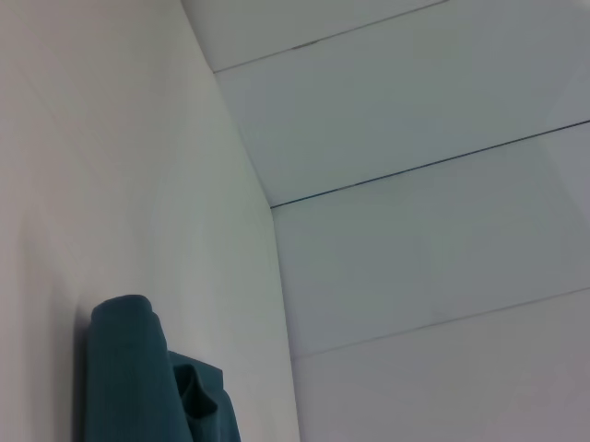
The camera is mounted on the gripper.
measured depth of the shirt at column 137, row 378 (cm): 30.8
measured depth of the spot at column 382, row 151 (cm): 118.1
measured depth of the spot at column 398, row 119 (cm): 112.1
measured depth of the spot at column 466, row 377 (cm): 95.3
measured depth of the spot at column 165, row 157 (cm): 60.0
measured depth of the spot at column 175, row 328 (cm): 49.7
